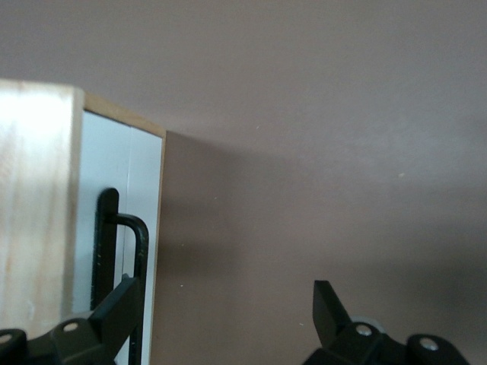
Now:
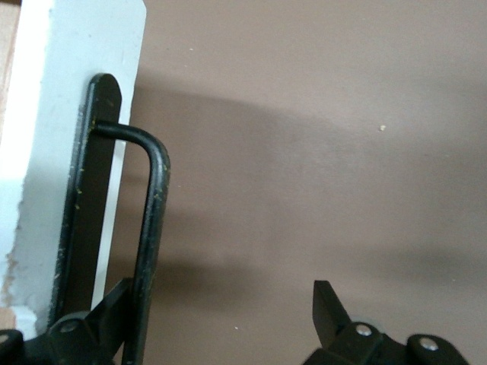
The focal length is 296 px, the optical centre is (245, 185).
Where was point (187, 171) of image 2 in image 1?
[259, 216]
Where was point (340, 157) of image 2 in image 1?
[368, 199]
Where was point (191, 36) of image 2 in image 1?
[255, 118]
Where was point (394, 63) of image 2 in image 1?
[405, 128]
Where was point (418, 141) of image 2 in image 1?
[425, 184]
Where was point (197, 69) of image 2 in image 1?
[261, 143]
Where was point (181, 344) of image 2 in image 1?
[262, 337]
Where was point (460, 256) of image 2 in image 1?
[459, 265]
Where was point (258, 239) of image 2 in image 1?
[312, 261]
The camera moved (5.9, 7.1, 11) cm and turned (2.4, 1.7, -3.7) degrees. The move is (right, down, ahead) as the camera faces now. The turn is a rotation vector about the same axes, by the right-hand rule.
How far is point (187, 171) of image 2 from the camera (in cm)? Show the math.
In image 1: (259, 216)
Lens distortion: small
Without the rotation = (259, 216) rotated by (-2.4, -1.7, 3.7) degrees = (248, 229)
Disparity in x = 248 - 187 = 61 px
Pixels from centre = 248 - 245 = 3 px
Depth = (focal length * move right - pixels from centre * move ahead) / disparity = (296 * 5.9 - 3 * 11) / 61 = (1746.4 - 33) / 61 = 1713.4 / 61 = 28.1 cm
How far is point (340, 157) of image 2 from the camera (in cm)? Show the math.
In image 1: (368, 199)
Lens distortion: small
Without the rotation = (368, 199) rotated by (-2.4, -1.7, 3.7) degrees = (357, 219)
Disparity in y = 219 - 157 = 62 px
Pixels from centre = 219 - 185 = 34 px
Depth = (focal length * move down - pixels from centre * move ahead) / disparity = (296 * 7.1 - 34 * 11) / 62 = (2101.6 - 374) / 62 = 1727.6 / 62 = 27.9 cm
